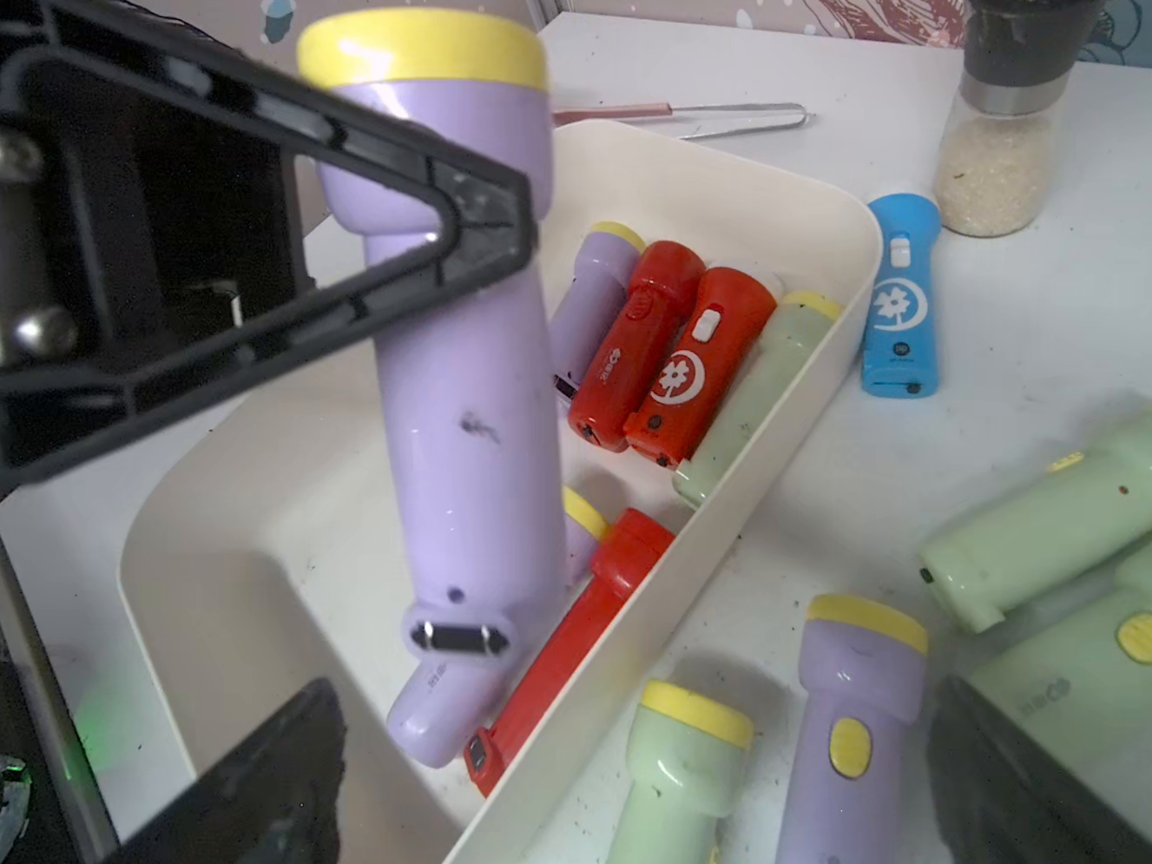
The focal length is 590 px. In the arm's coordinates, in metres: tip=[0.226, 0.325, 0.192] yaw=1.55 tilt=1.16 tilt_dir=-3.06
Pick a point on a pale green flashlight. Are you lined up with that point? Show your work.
Pale green flashlight: at (679, 787)
Going straight down, the gripper lands at: (735, 806)
Offset right in the image ≈ -0.018 m
Offset up in the image ≈ 0.005 m
Image right, in the arm's axes = (cos(yaw), sin(yaw)) = (cos(1.55), sin(1.55)) = (0.021, 1.000)
Image up, in the arm's axes = (-sin(yaw), cos(yaw)) = (-1.000, 0.021)
Move = offset right × image right + offset up × image up = -0.018 × (0.021, 1.000) + 0.005 × (-1.000, 0.021) = (-0.005, -0.018) m
New position = tip + move = (0.226, 0.325) + (-0.005, -0.018) = (0.221, 0.307) m
Distance to move = √((-0.005)² + (-0.018)²) = 0.019 m
Lined up (within 0.02 m)? 0.019 < 0.02, so yes
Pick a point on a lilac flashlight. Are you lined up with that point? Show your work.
Lilac flashlight: at (477, 399)
Going straight down, the gripper lands at: (735, 806)
Offset right in the image ≈ -0.023 m
Offset up in the image ≈ 0.041 m
Image right, in the arm's axes = (cos(yaw), sin(yaw)) = (cos(1.55), sin(1.55)) = (0.021, 1.000)
Image up, in the arm's axes = (-sin(yaw), cos(yaw)) = (-1.000, 0.021)
Move = offset right × image right + offset up × image up = -0.023 × (0.021, 1.000) + 0.041 × (-1.000, 0.021) = (-0.041, -0.022) m
New position = tip + move = (0.226, 0.325) + (-0.041, -0.022) = (0.185, 0.303) m
Distance to move = √((-0.041)² + (-0.022)²) = 0.047 m
Lined up (within 0.02 m)? 0.047 ≥ 0.02, so no
